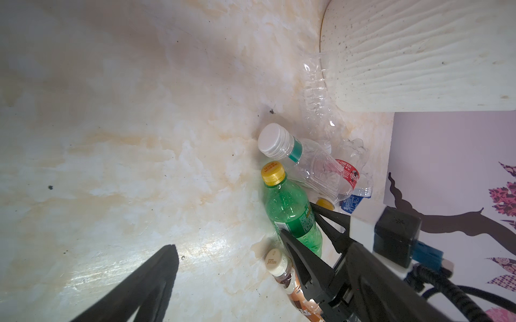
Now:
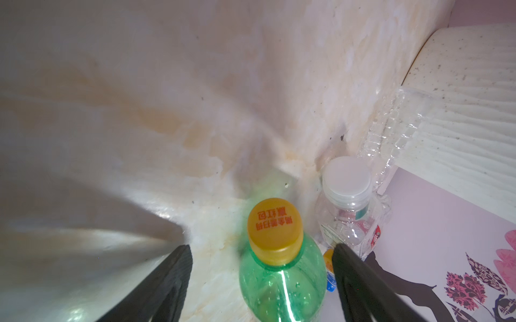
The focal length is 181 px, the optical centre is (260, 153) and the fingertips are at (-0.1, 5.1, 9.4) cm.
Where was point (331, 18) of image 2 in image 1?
[206, 54]
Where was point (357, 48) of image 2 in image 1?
[241, 57]
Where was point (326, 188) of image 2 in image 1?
[260, 148]
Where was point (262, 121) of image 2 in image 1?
[188, 123]
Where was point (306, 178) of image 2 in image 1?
[250, 147]
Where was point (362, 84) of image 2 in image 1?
[265, 73]
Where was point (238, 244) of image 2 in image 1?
[214, 200]
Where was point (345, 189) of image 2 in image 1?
[268, 142]
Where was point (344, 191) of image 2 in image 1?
[267, 144]
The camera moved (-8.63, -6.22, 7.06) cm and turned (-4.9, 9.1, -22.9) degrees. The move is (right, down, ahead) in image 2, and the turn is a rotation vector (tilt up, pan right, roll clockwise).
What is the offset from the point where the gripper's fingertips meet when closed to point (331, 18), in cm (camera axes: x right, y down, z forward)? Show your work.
In image 1: (206, 54)
Lens distortion: small
Corrected for the turn = (206, 54) rotated by (4.9, -9.1, 22.9) degrees = (221, 7)
Disparity in x = 221 - 331 = -110 px
Pixels from centre = 221 - 260 = -39 px
Depth = (focal length * move right - pixels from centre * move ahead) / disparity = (181 * (-8.63) - (-39) * 7.06) / (-110) = (-1562.03 - (-275.34)) / (-110) = -1286.69 / (-110) = 11.7 cm
Right of the camera ~ 4.6 cm
Down from the camera ~ -8.2 cm
Offset = (right, down, depth) - fingertips = (4.6, -8.2, 11.7) - (-0.1, 5.1, 9.4) = (4.7, -13.3, 2.3) cm
Between the fingers? no
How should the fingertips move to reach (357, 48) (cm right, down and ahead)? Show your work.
In image 1: (241, 57)
Lens distortion: small
Corrected for the turn = (241, 57) rotated by (4.9, -9.1, 22.9) degrees = (255, 29)
Disparity in x = 255 - 357 = -102 px
Pixels from centre = 255 - 260 = -5 px
Depth = (focal length * move right - pixels from centre * move ahead) / disparity = (181 * (-8.63) - (-5) * 7.06) / (-102) = (-1562.03 - (-35.3)) / (-102) = -1526.73 / (-102) = 15.0 cm
Right of the camera ~ 8.0 cm
Down from the camera ~ -8.2 cm
Offset = (right, down, depth) - fingertips = (8.0, -8.2, 15.0) - (-0.1, 5.1, 9.4) = (8.1, -13.3, 5.6) cm
Between the fingers? no
